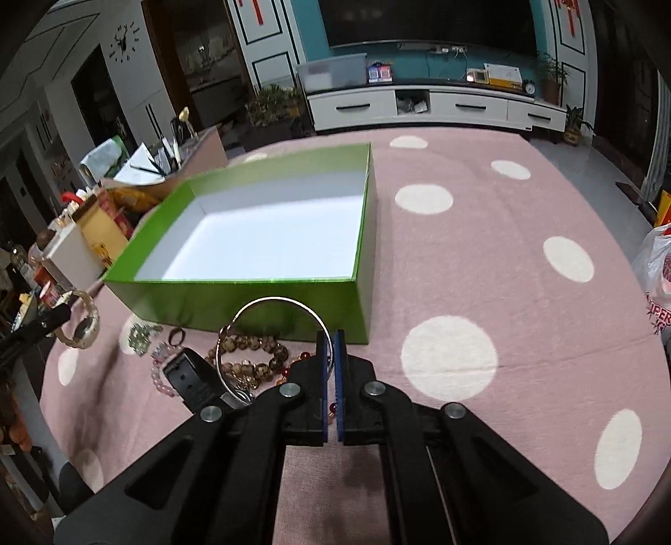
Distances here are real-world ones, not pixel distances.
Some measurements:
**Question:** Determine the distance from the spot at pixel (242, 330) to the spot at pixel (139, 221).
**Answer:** 47.3 centimeters

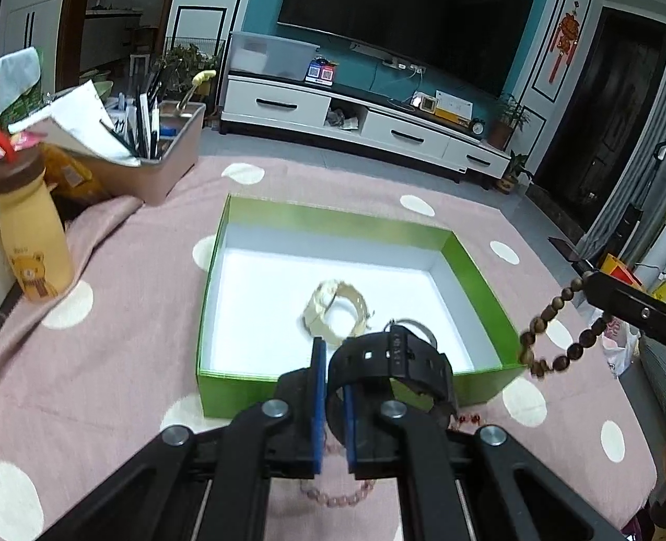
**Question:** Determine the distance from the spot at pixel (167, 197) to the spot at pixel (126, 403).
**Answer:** 30.3 centimeters

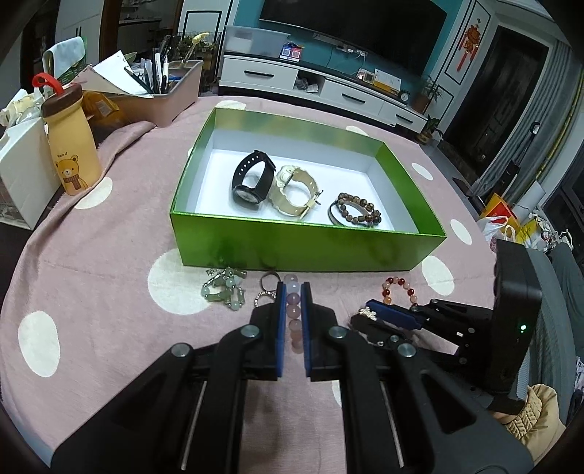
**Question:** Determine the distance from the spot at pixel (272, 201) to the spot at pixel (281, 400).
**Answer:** 21.4 centimeters

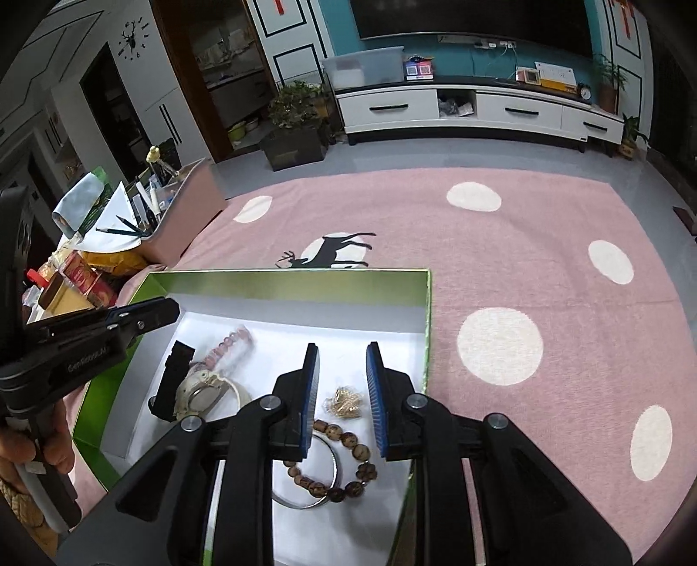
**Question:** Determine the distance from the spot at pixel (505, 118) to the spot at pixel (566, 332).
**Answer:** 165.3 centimeters

